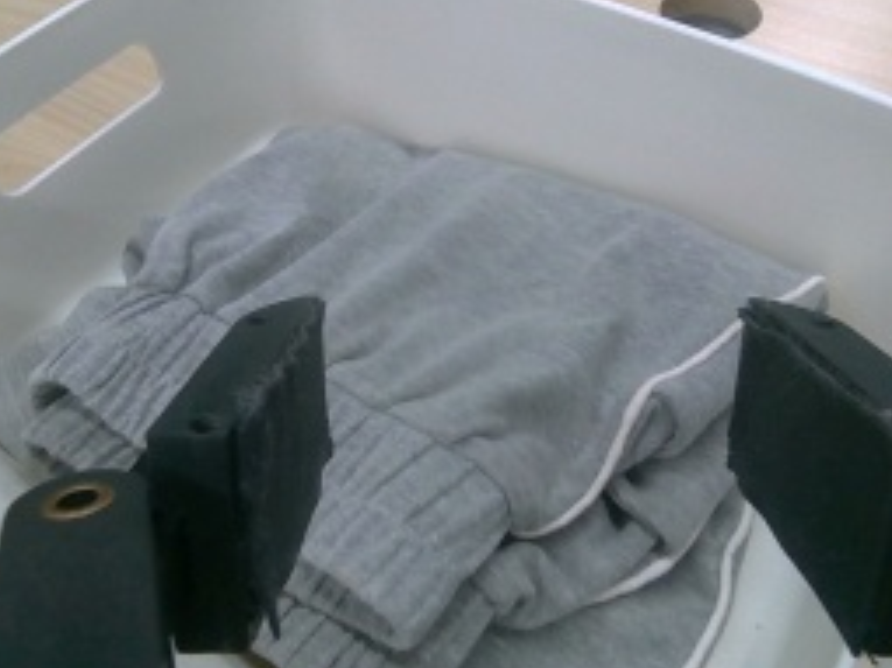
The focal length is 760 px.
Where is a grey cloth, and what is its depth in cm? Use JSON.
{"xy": [529, 299], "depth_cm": 23.7}
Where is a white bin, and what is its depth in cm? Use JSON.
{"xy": [306, 22], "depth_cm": 30.5}
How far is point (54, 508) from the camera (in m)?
0.065
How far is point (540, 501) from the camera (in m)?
0.193
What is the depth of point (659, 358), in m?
0.217
